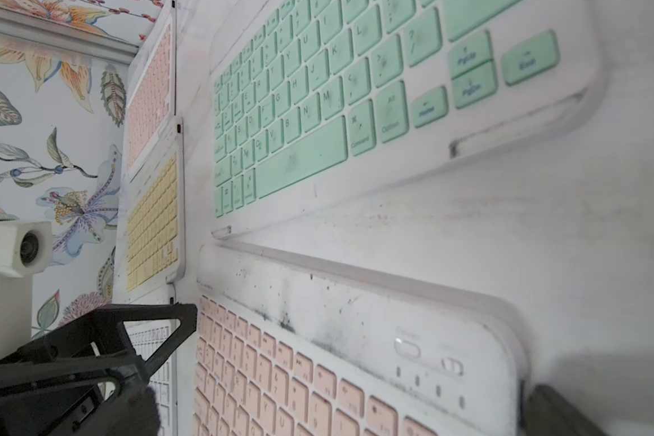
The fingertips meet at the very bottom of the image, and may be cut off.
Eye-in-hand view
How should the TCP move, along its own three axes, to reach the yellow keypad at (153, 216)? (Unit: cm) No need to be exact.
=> left: 21 centimeters, then down: 12 centimeters, then forward: 30 centimeters
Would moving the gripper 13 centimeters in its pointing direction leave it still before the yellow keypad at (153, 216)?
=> yes
